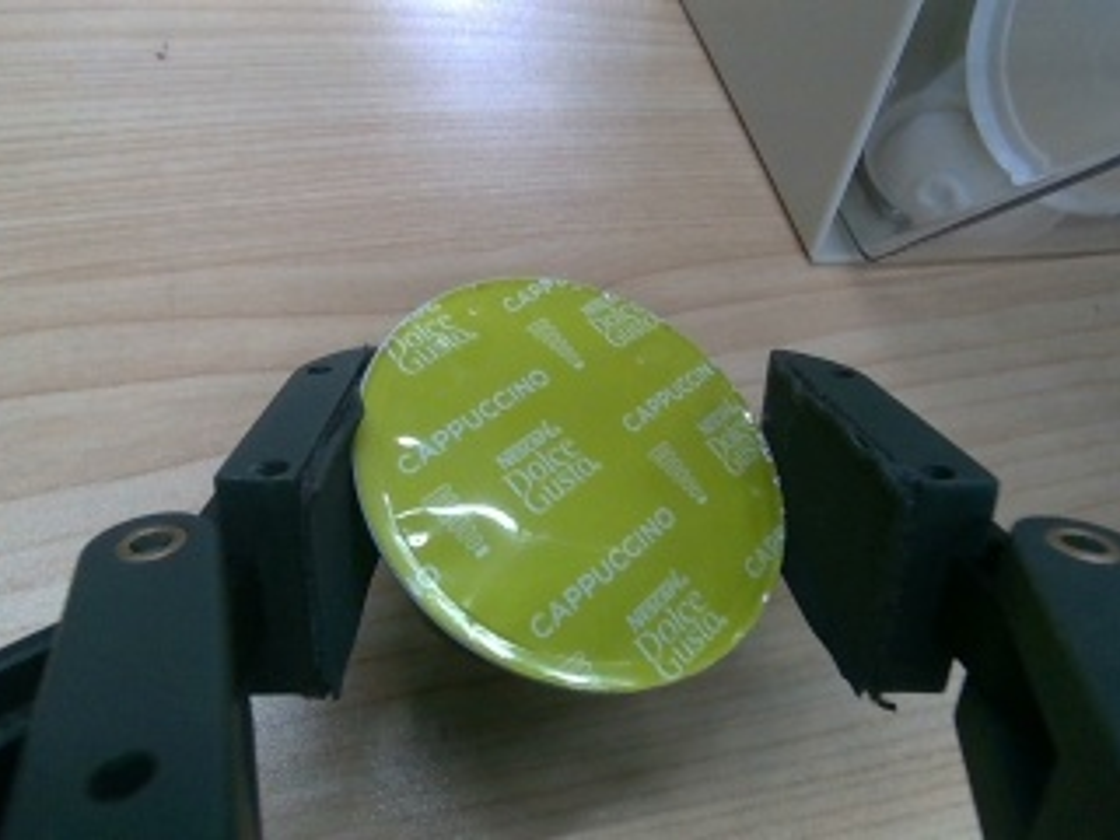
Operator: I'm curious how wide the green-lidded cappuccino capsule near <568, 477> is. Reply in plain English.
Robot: For the green-lidded cappuccino capsule near <568, 477>, the width is 4.8 cm.
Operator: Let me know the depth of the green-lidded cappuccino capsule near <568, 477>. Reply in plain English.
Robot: From the viewpoint of this photo, the green-lidded cappuccino capsule near <568, 477> is 7.7 cm away.
